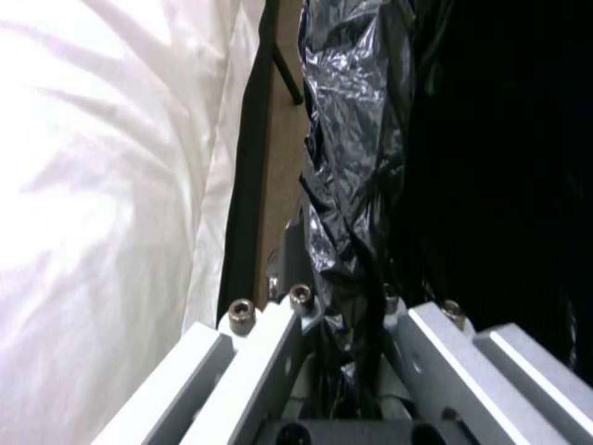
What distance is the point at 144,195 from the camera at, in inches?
9 in
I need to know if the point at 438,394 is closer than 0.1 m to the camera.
yes
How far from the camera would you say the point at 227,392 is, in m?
0.07 m
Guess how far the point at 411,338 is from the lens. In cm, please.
8 cm
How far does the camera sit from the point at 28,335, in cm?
16 cm
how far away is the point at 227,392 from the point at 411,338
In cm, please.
5 cm
